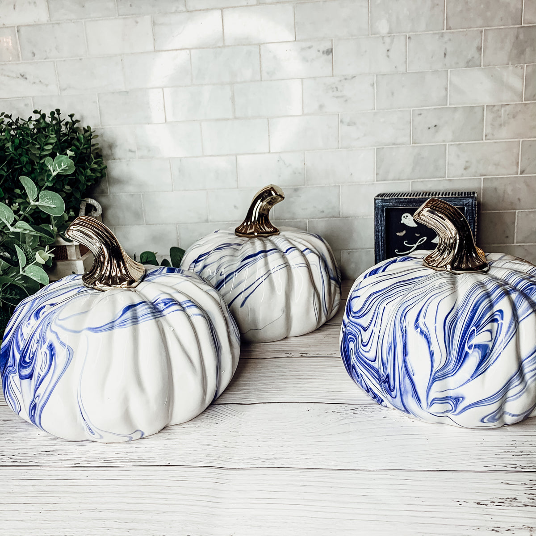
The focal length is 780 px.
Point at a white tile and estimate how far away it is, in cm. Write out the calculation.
Location: (444, 50)
Edge pixels: (407, 54), (481, 46)
Size in the image = √((481 − 407)² + (54 − 46)²) = 74 px
Real size ≈ 14.4 cm
Distance from the camera = focal length × real size ÷ size in the image = 780 × 14.4 ÷ 74 = 151.8 cm
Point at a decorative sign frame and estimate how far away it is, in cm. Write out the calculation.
Location: (408, 229)
Edge pixels: (375, 233), (476, 198)
Size in the image = √((476 − 375)² + (233 − 198)²) = 107 px
Real size ≈ 20.3 cm
Distance from the camera = focal length × real size ÷ size in the image = 780 × 20.3 ÷ 107 = 148.0 cm
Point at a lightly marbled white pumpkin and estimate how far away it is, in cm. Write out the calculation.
Location: (270, 273)
Edge pixels: (212, 232), (330, 317)
Size in the image = √((330 − 212)² + (317 − 232)²) = 145 px
Real size ≈ 24.8 cm
Distance from the camera = focal length × real size ÷ size in the image = 780 × 24.8 ÷ 145 = 133.4 cm
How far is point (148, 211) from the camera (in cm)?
166.8
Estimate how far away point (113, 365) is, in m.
1.051
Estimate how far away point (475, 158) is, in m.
1.571
